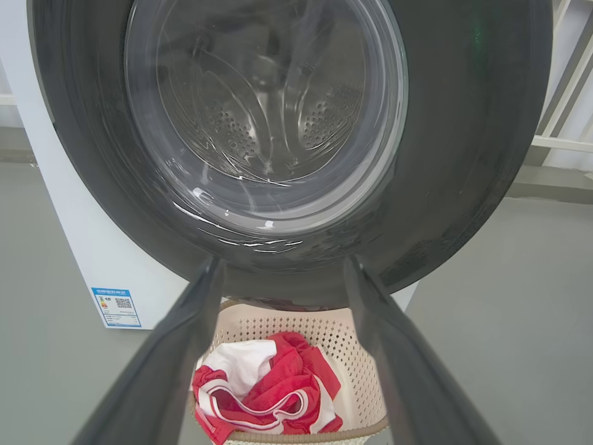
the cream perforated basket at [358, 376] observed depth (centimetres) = 54
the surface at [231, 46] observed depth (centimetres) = 37
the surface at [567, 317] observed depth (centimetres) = 77
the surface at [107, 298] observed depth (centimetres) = 55
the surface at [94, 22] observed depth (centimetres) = 30
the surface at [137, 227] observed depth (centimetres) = 42
